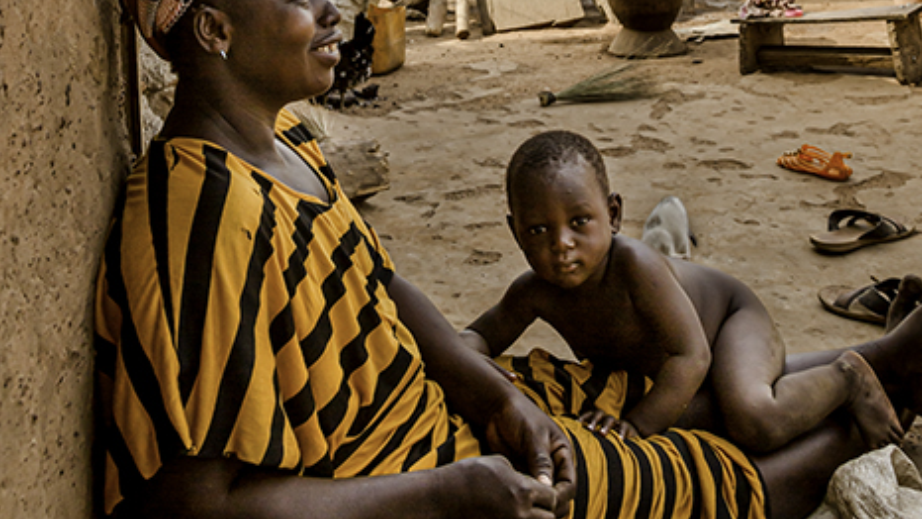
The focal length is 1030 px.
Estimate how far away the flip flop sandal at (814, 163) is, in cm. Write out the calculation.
Edge pixels: (779, 156), (852, 172)
Physical size ≈ 31.1 cm
Size in pixels = sqrt((852 - 779)^2 + (172 - 156)^2) = 75 px
Distance = focal length * physical size / size in pixels = 1030 * 31.1 / 75 = 427.1 cm
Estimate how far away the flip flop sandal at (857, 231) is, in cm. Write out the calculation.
Edge pixels: (816, 250), (912, 227)
Physical size ≈ 33.7 cm
Size in pixels = sqrt((912 - 816)^2 + (250 - 227)^2) = 99 px
Distance = focal length * physical size / size in pixels = 1030 * 33.7 / 99 = 350.6 cm
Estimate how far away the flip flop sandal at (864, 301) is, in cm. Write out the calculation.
Edge pixels: (817, 294), (900, 283)
Physical size ≈ 23.8 cm
Size in pixels = sqrt((900 - 817)^2 + (294 - 283)^2) = 84 px
Distance = focal length * physical size / size in pixels = 1030 * 23.8 / 84 = 291.8 cm
